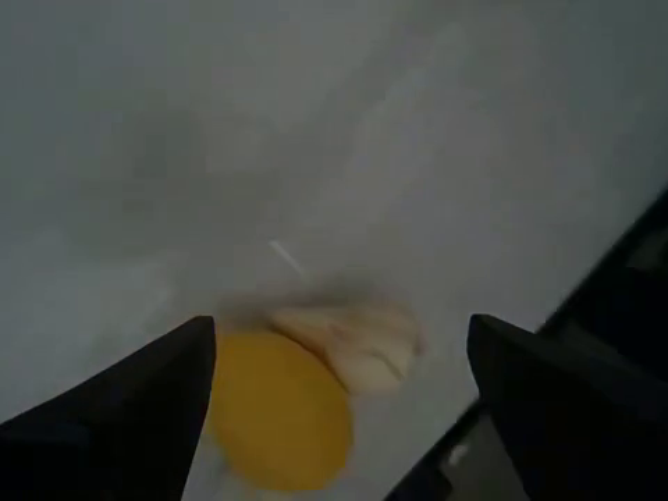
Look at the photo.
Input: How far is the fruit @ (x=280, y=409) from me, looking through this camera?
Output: In this image, the depth of the fruit @ (x=280, y=409) is roughly 18.0 cm.
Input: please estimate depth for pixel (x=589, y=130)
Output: In camera coordinates, pixel (x=589, y=130) has a depth of 27.7 cm.
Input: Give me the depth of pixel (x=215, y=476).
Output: The distance from the camera to pixel (x=215, y=476) is 23.7 cm.
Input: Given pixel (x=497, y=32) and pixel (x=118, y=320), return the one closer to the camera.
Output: From the camera's viewpoint, the closer of pixel (x=497, y=32) and pixel (x=118, y=320) is pixel (x=118, y=320).
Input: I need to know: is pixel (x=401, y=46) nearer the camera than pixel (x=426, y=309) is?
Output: yep
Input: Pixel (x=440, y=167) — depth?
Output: Relative to the camera, pixel (x=440, y=167) sits at a depth of 24.4 cm.
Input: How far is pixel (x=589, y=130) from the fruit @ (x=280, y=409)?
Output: The fruit @ (x=280, y=409) lies at a distance from pixel (x=589, y=130) of about 24.1 cm.
